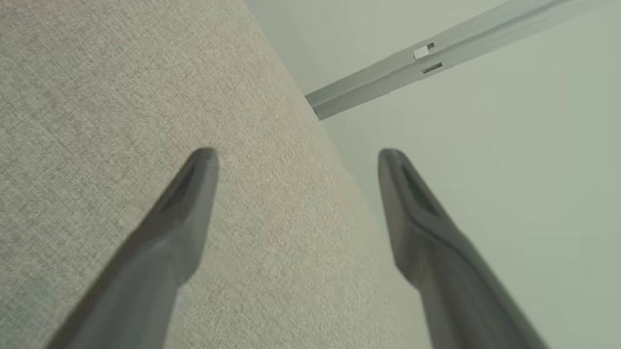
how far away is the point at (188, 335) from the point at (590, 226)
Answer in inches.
approximately 37.5 in

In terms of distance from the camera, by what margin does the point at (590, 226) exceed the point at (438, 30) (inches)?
approximately 8.6 in

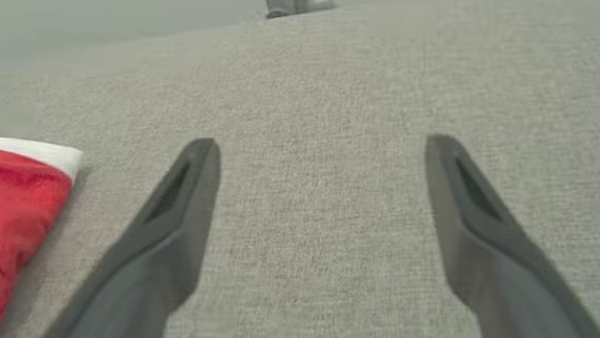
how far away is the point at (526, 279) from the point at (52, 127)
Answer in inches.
approximately 12.5 in

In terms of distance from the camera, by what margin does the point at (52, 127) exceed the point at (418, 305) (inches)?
approximately 5.6 in

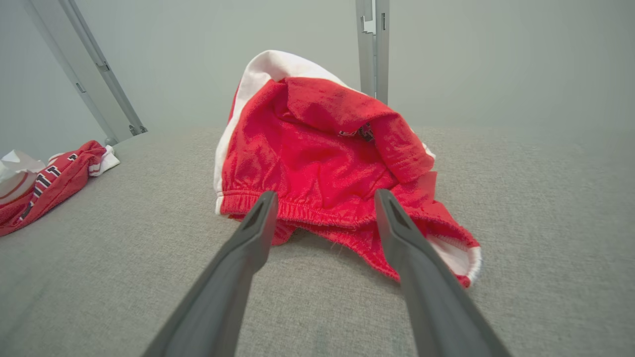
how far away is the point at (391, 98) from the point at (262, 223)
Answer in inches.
approximately 25.7 in

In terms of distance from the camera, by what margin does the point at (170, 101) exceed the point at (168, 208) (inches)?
approximately 24.7 in

